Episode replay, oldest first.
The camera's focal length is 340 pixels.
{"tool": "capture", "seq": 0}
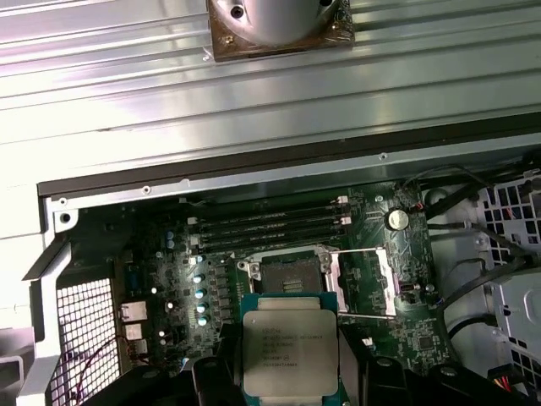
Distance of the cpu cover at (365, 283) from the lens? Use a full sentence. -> The cpu cover at (365, 283) lies at roughly 33.1 cm from the camera.
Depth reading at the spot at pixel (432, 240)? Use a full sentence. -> Along the camera's viewing axis, the spot at pixel (432, 240) is 34.9 cm out.
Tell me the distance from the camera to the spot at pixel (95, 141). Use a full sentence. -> The camera is separated from the spot at pixel (95, 141) by 37.8 cm.
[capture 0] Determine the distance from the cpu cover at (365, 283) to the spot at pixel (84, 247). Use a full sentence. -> Going straight from the cpu cover at (365, 283) to the spot at pixel (84, 247) covers 25.0 cm.
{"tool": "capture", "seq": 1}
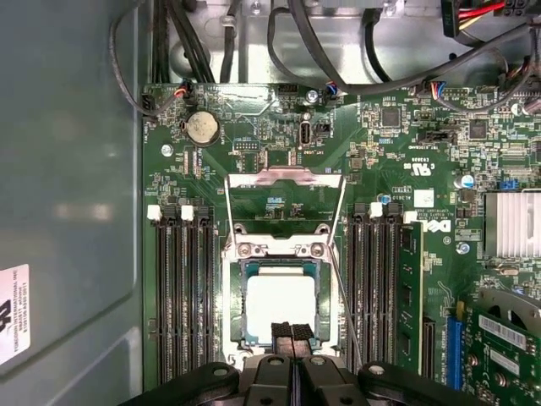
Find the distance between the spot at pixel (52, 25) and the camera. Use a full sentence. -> The depth of the spot at pixel (52, 25) is 13.2 cm.
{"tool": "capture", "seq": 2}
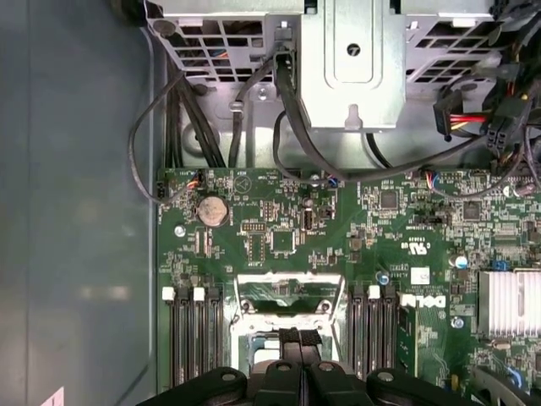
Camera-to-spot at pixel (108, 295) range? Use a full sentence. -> The range from the camera to the spot at pixel (108, 295) is 17.3 cm.
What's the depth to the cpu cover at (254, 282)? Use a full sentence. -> The camera sees the cpu cover at (254, 282) at a depth of 23.2 cm.
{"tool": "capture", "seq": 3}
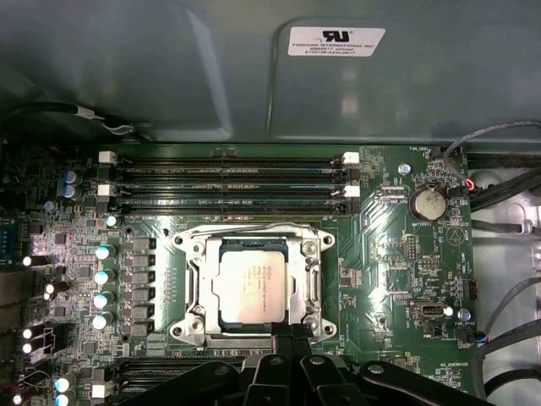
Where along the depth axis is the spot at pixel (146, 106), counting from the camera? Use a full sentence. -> As far as I can tell, the spot at pixel (146, 106) is 17.2 cm from the camera.
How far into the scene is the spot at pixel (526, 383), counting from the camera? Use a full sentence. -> The z-distance from the camera to the spot at pixel (526, 383) is 22.2 cm.
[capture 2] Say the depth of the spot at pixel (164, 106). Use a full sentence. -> Relative to the camera, the spot at pixel (164, 106) sits at a depth of 24.7 cm.
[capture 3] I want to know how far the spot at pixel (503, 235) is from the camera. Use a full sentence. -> The camera sees the spot at pixel (503, 235) at a depth of 23.4 cm.
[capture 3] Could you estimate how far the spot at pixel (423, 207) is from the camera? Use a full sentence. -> In camera coordinates, the spot at pixel (423, 207) has a depth of 21.2 cm.
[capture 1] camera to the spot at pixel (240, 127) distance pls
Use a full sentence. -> The z-distance from the camera to the spot at pixel (240, 127) is 21.8 cm.
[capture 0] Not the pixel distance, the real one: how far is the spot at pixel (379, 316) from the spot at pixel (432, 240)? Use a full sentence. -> The straight-line distance between the spot at pixel (379, 316) and the spot at pixel (432, 240) is 10.1 cm.
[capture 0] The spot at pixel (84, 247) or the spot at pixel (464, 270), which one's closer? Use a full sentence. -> Of the spot at pixel (84, 247) and the spot at pixel (464, 270), the one nearer the lens is the spot at pixel (84, 247).
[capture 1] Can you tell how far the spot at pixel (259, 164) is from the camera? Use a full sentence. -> Along the camera's viewing axis, the spot at pixel (259, 164) is 21.9 cm out.
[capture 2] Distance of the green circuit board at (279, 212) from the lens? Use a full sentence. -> The green circuit board at (279, 212) is at a depth of 23.4 cm.
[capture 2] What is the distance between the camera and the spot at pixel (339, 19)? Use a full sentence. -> The distance between the lens and the spot at pixel (339, 19) is 15.2 cm.
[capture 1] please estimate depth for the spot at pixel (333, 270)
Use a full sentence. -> As far as I can tell, the spot at pixel (333, 270) is 21.8 cm from the camera.
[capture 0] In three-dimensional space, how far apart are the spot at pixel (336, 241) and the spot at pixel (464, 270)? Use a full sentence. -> distance from the spot at pixel (336, 241) to the spot at pixel (464, 270) is roughly 13.9 cm
